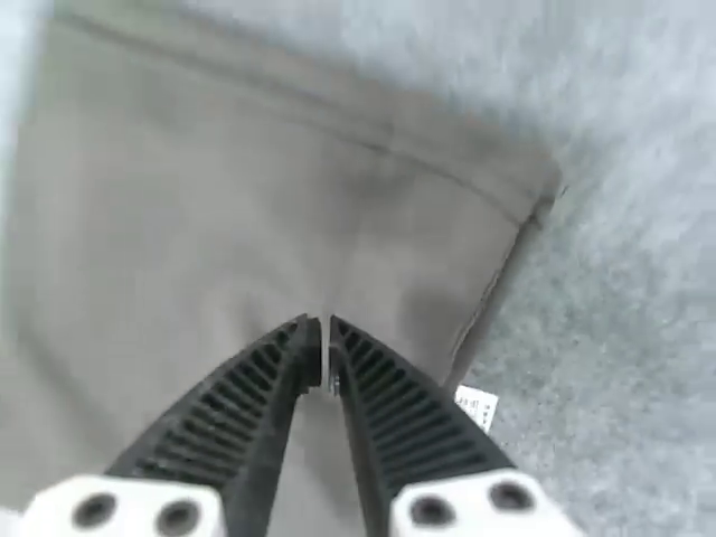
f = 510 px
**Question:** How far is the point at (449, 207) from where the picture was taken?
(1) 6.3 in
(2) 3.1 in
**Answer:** (1)

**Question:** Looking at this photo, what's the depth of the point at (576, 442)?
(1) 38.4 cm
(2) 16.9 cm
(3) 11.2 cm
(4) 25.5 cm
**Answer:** (2)

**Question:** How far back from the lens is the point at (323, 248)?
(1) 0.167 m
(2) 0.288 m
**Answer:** (1)

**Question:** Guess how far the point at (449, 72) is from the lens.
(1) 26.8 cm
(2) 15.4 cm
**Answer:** (2)

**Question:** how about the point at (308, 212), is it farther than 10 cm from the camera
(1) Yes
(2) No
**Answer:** (1)

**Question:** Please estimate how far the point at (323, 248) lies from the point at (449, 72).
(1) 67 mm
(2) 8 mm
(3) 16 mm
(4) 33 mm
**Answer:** (1)

